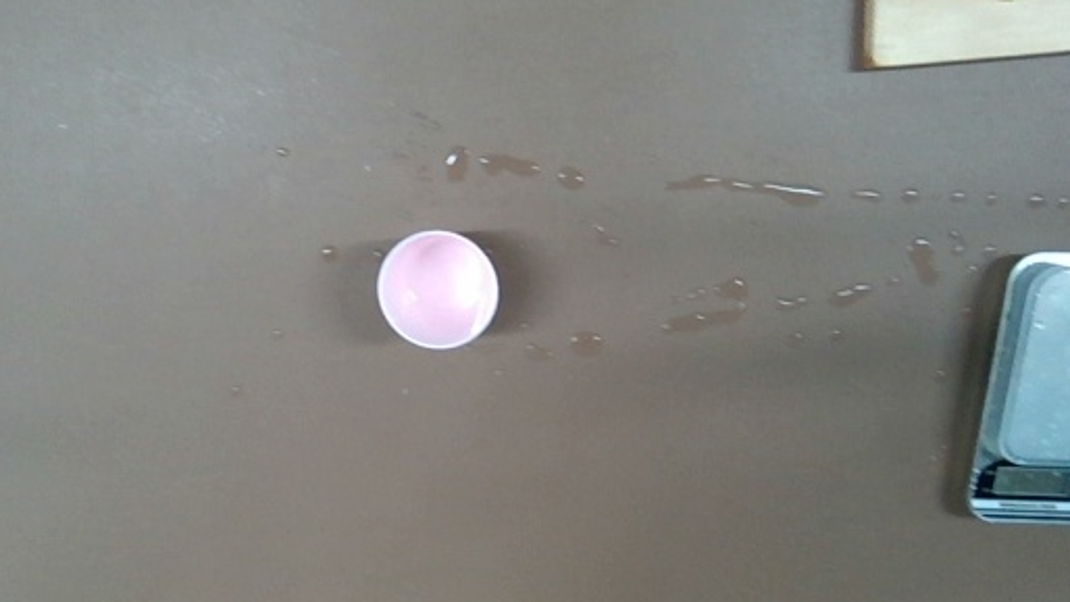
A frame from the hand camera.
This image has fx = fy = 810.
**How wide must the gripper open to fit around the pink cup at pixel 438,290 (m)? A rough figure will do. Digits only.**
0.08

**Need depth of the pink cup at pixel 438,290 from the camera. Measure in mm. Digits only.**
556

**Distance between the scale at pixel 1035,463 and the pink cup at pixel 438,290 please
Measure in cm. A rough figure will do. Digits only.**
45

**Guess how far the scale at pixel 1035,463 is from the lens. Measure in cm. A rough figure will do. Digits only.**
58

